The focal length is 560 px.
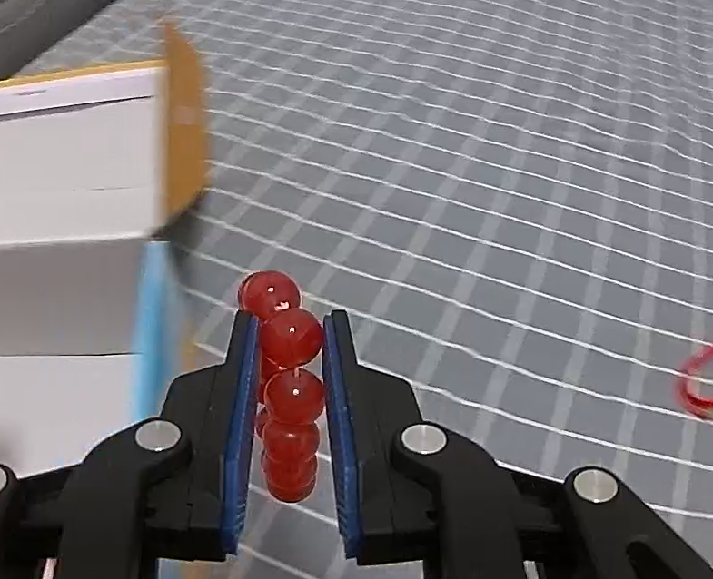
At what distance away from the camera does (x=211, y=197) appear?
48.4 cm

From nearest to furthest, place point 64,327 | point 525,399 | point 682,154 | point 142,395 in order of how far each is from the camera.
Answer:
point 142,395 → point 64,327 → point 525,399 → point 682,154

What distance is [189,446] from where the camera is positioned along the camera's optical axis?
7.7cm

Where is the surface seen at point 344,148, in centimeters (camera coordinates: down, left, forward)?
(-13.8, 1.1, 53.9)

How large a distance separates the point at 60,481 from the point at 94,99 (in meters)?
0.476

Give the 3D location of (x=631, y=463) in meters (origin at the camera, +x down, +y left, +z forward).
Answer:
(0.122, -0.184, 0.332)

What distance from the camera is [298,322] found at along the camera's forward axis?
121 millimetres

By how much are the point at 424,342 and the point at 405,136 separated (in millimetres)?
250

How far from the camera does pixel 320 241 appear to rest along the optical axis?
45.4 centimetres

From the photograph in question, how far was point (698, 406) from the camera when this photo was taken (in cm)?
35.5

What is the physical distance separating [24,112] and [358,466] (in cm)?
51.9

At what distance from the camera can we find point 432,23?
2.343 ft

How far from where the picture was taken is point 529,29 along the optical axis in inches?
27.96

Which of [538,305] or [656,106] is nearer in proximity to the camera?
[538,305]

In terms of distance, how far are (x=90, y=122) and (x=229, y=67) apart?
0.744 ft

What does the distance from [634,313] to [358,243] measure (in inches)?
9.25

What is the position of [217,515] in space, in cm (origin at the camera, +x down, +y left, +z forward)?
(3.0, 1.7, 6.8)

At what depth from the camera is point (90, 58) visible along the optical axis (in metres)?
0.655

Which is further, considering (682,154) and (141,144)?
(682,154)

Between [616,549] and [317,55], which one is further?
[317,55]

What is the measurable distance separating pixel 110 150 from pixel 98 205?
0.188 feet

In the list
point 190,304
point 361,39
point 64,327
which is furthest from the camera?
point 361,39

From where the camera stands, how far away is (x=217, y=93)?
0.594 metres
